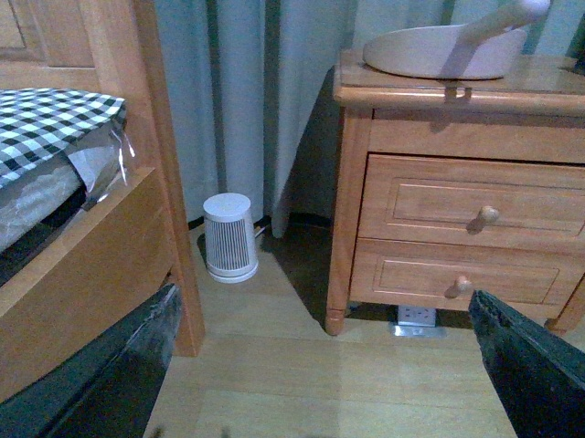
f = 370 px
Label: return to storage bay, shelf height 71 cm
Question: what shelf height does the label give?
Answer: The label gives a shelf height of 71 cm.

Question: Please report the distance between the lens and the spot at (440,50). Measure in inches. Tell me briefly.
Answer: Around 19.1 inches.

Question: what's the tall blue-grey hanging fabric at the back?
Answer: a curtain

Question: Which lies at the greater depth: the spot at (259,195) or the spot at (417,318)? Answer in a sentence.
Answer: The spot at (259,195) is the farther one.

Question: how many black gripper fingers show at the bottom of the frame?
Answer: two

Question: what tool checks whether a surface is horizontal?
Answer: a spirit level

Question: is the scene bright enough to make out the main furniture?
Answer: Yes, the light is soft and even enough to see the furniture clearly.

